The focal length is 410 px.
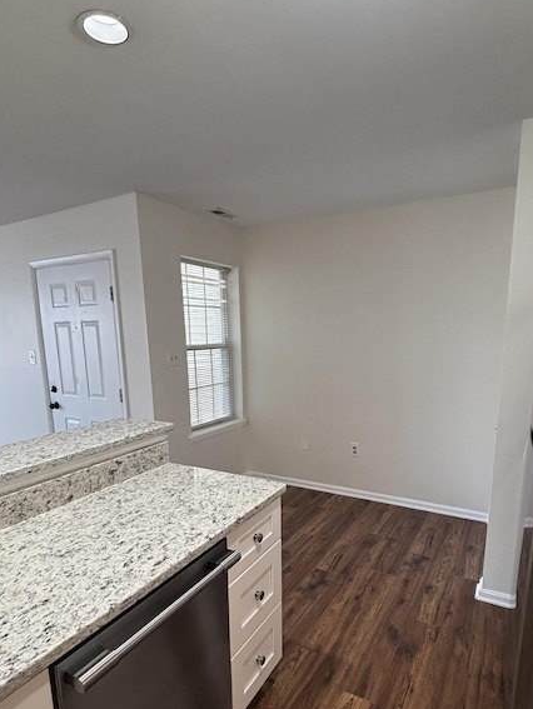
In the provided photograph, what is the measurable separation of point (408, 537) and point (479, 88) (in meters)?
2.66

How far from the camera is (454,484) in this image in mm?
3249

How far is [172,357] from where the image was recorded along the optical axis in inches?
130

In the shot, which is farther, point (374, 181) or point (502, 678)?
point (374, 181)

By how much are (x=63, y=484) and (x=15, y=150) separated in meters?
1.89

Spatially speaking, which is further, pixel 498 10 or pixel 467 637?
pixel 467 637

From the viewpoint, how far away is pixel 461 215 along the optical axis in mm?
3236

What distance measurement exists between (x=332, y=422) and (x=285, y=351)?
2.66ft

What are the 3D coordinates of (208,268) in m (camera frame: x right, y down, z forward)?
(-0.54, -0.75, 4.05)

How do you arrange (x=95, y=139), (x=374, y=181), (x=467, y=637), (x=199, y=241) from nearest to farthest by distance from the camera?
(x=467, y=637) → (x=95, y=139) → (x=374, y=181) → (x=199, y=241)

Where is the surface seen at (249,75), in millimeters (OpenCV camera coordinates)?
(-60, -1031, 1769)

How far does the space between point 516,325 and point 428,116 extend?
1.06 metres

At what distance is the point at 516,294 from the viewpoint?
2113mm

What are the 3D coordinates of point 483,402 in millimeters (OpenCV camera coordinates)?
(1671, 394, 3136)

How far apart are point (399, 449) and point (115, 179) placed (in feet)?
9.59

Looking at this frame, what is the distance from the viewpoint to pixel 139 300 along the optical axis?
122 inches

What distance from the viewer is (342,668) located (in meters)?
1.69

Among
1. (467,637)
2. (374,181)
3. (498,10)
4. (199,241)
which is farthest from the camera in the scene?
(199,241)

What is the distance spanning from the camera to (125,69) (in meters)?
1.72

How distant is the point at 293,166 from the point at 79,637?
2.57 meters

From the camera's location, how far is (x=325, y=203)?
3423 millimetres

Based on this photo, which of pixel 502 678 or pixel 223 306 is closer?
pixel 502 678

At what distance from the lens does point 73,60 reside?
167cm
